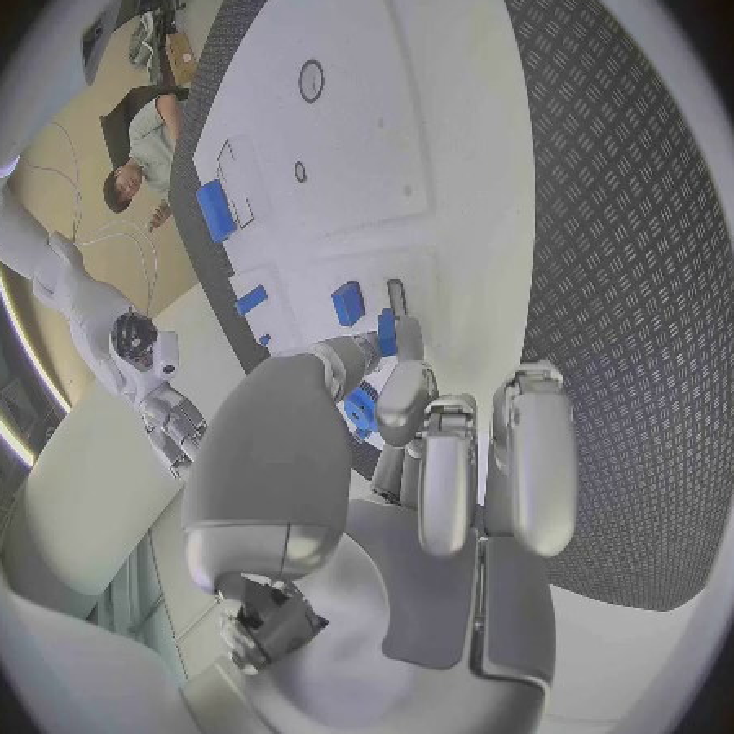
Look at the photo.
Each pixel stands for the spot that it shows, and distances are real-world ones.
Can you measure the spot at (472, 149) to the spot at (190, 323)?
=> Roughly 193.6 cm.
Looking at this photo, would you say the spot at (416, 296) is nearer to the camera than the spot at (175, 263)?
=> Yep.
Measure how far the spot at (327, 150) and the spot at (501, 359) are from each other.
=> Roughly 14.6 cm.
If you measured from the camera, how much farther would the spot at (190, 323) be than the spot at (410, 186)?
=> Roughly 128.5 cm.
